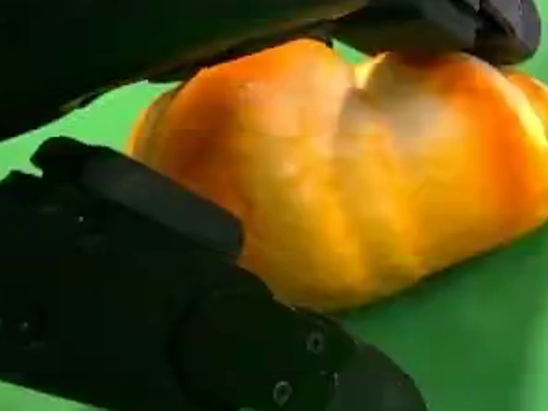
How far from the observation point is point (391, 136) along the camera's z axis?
0.459 ft

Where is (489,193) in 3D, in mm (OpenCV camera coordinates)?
(44, -2, 145)

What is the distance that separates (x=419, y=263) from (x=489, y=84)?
0.128 feet

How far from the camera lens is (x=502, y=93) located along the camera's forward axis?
141mm

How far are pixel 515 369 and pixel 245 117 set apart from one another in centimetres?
7.1

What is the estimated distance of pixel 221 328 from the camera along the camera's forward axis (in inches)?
3.73

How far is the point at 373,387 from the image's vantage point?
0.113 m

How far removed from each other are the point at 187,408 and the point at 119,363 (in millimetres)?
11

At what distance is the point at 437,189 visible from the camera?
0.466ft

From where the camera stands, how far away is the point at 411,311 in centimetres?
15.6

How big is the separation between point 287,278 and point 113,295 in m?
0.052

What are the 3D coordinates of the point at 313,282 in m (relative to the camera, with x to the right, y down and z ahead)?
(0.008, 0.014, 0.137)

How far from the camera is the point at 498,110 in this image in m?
0.141

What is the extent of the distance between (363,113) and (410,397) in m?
0.054

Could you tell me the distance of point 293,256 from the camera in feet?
0.442

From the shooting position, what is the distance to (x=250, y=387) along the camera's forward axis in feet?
0.319

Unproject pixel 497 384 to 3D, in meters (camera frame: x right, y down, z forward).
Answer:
(0.043, 0.034, 0.135)
